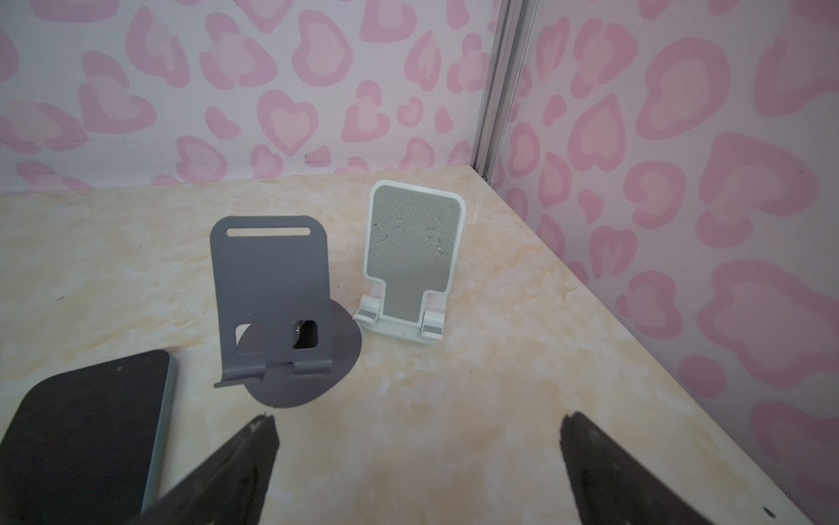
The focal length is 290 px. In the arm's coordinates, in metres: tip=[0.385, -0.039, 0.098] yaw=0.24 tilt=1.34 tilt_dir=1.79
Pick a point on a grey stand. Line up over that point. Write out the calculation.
Grey stand: pixel (272, 291)
Going straight down, the gripper lands at: (402, 511)
Gap right in the image: about -0.075 m
Gap up in the image: about 0.075 m
Image right, in the arm's axes = (cos(yaw), sin(yaw)) = (cos(0.24), sin(0.24)) = (0.971, 0.238)
Image up, in the arm's axes = (-sin(yaw), cos(yaw)) = (-0.238, 0.971)
Move = gap right * image right + gap up * image up = -0.075 * (0.971, 0.238) + 0.075 * (-0.238, 0.971) = (-0.091, 0.055) m
Target = tip + move = (0.385, -0.039) + (-0.091, 0.055) = (0.294, 0.016) m
Distance to move = sqrt((-0.091)^2 + 0.055^2) = 0.106 m
Lined up already (within 0.02 m)? 0.106 >= 0.02, so no
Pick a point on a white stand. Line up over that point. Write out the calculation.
White stand: pixel (413, 254)
Going straight down, the gripper lands at: (402, 511)
Gap right in the image: about 0.002 m
Gap up in the image: about 0.122 m
Image right, in the arm's axes = (cos(yaw), sin(yaw)) = (cos(0.24), sin(0.24)) = (0.971, 0.238)
Image up, in the arm's axes = (-sin(yaw), cos(yaw)) = (-0.238, 0.971)
Move = gap right * image right + gap up * image up = 0.002 * (0.971, 0.238) + 0.122 * (-0.238, 0.971) = (-0.027, 0.119) m
Target = tip + move = (0.385, -0.039) + (-0.027, 0.119) = (0.358, 0.080) m
Distance to move = sqrt((-0.027)^2 + 0.119^2) = 0.122 m
Lined up already (within 0.02 m)? 0.122 >= 0.02, so no
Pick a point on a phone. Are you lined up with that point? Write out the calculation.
Phone: pixel (86, 422)
Going straight down, the gripper lands at: (402, 511)
Gap right in the image: about -0.176 m
Gap up in the image: about 0.034 m
Image right, in the arm's axes = (cos(yaw), sin(yaw)) = (cos(0.24), sin(0.24)) = (0.971, 0.238)
Image up, in the arm's axes = (-sin(yaw), cos(yaw)) = (-0.238, 0.971)
Move = gap right * image right + gap up * image up = -0.176 * (0.971, 0.238) + 0.034 * (-0.238, 0.971) = (-0.179, -0.009) m
Target = tip + move = (0.385, -0.039) + (-0.179, -0.009) = (0.206, -0.048) m
Distance to move = sqrt((-0.179)^2 + (-0.009)^2) = 0.179 m
Lined up (within 0.02 m)? 0.179 >= 0.02, so no
